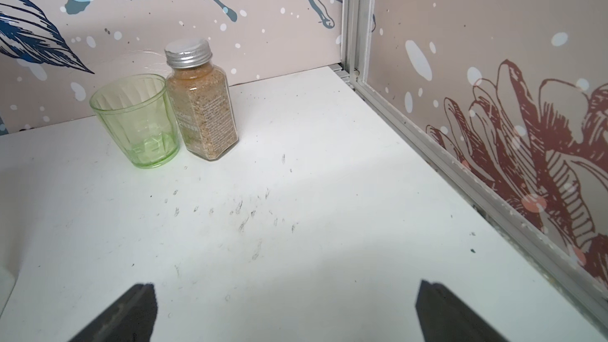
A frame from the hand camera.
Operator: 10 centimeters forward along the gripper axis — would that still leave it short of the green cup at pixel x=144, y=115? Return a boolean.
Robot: True
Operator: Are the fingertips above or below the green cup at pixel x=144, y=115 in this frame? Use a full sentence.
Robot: The fingertips appear below the green cup at pixel x=144, y=115 in the frame.
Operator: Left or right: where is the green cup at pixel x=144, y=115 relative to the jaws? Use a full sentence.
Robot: In this image, the green cup at pixel x=144, y=115 sits on the gripper's left.
